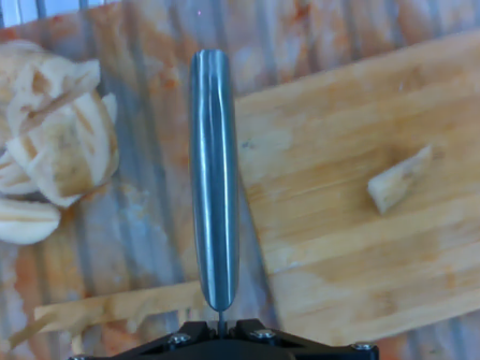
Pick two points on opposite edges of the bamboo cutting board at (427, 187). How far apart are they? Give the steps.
Real size ≈ 23.8 cm
Edges: (393, 54), (460, 313)
Size in pixels = √((460 - 393)² + (313 - 54)²) = 268 px
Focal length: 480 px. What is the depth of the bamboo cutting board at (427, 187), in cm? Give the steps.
Distance from the camera = focal length · real size / size in pixels = 480 · 23.8 / 268 = 42.6 cm
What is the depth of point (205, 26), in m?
0.455
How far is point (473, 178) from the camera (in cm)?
43.4
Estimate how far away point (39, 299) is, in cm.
44.4
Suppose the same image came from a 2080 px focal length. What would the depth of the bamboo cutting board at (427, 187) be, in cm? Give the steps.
Distance from the camera = focal length · real size / size in pixels = 2080 · 23.8 / 268 = 184.7 cm
